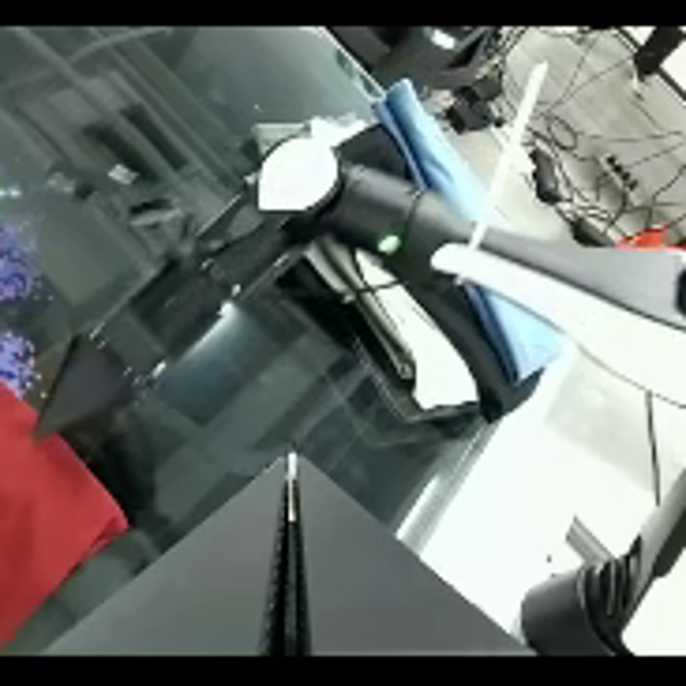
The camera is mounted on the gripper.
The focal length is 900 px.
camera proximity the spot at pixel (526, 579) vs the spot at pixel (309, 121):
The spot at pixel (526, 579).
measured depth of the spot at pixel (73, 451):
658 mm.
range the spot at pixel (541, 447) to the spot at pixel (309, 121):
458 mm.
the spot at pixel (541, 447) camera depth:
1027 mm.
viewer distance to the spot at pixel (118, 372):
641 mm.
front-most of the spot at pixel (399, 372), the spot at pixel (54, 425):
The spot at pixel (54, 425).
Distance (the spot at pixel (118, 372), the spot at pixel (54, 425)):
58 mm.
